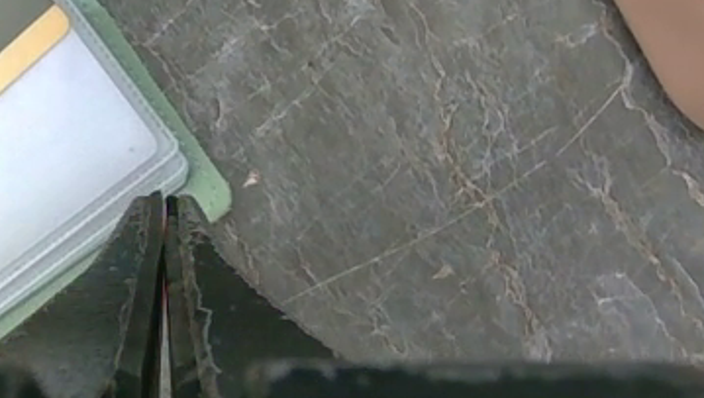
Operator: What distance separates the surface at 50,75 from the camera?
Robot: 176 millimeters
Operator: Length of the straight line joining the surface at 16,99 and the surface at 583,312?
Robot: 162 millimeters
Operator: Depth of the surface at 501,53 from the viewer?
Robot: 230 millimeters
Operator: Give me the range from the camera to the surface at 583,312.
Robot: 251 millimeters
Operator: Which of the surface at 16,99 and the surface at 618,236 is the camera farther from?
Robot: the surface at 618,236
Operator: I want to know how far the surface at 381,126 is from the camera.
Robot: 222 millimeters
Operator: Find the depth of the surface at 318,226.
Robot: 220 millimeters
